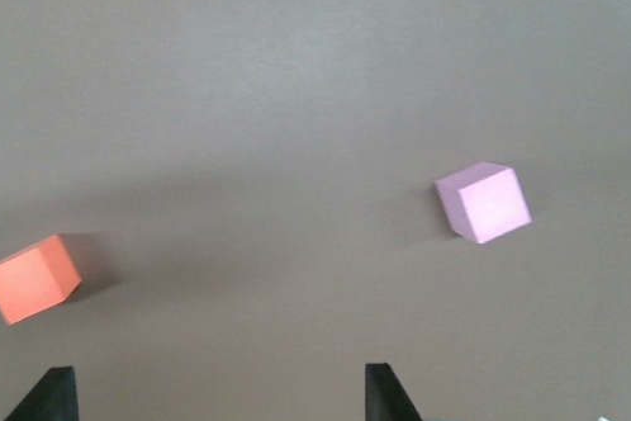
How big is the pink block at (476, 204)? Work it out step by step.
True size ≈ 7.6 cm
Endpoints: (448, 215), (520, 188)
Apparent size = √((520 - 448)² + (215 - 188)²) = 77 px
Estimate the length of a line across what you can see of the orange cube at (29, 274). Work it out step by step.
True size ≈ 6.1 cm
Endpoints: (18, 252), (46, 308)
Apparent size = √((46 - 18)² + (308 - 252)²) = 63 px
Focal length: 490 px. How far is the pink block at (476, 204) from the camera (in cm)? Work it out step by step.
Depth = focal length × true size / apparent size = 490 × 7.6 / 77 = 48.4 cm
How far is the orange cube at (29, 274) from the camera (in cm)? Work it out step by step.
Depth = focal length × true size / apparent size = 490 × 6.1 / 63 = 47.4 cm
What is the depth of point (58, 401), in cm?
13.5
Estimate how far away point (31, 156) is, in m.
0.514
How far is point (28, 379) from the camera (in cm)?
55.4
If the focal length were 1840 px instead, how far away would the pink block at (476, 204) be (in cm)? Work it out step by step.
Depth = focal length × true size / apparent size = 1840 × 7.6 / 77 = 181.6 cm
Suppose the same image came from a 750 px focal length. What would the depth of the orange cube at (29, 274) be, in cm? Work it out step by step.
Depth = focal length × true size / apparent size = 750 × 6.1 / 63 = 72.6 cm
